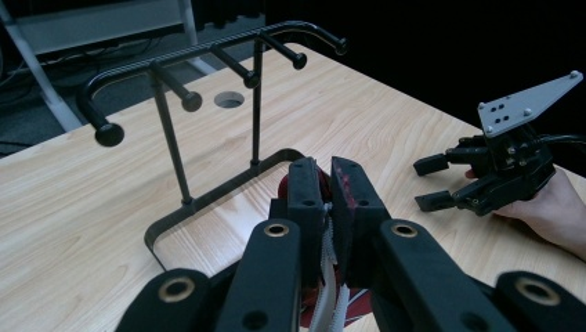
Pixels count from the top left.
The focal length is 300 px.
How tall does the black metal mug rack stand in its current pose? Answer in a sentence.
I'd say 19.1 cm.
